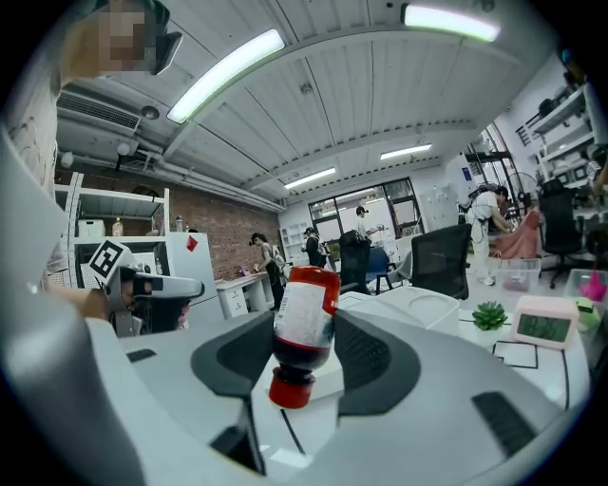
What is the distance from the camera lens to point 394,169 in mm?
3509

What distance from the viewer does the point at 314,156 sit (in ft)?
8.439

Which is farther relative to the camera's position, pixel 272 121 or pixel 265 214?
pixel 265 214

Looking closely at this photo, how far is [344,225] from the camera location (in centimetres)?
415.5

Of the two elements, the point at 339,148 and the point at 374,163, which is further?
the point at 374,163

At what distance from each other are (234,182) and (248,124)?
1.655 meters

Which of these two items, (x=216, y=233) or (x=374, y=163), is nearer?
(x=216, y=233)

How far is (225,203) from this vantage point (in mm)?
2809

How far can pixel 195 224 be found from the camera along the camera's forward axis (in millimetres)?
2102

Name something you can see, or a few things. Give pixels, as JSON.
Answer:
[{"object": "bottle", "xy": [302, 324]}]

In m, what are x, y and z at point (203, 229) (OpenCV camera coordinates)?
(-1.775, -0.203, 2.248)

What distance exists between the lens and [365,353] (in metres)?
0.064

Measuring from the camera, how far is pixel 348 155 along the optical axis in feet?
9.331

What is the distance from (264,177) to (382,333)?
3.368 m

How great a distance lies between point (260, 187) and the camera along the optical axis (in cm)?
350.2

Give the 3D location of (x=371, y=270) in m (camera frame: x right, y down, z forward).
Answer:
(1.014, 0.439, 2.005)

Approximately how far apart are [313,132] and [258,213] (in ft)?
8.117

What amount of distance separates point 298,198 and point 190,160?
10.145ft
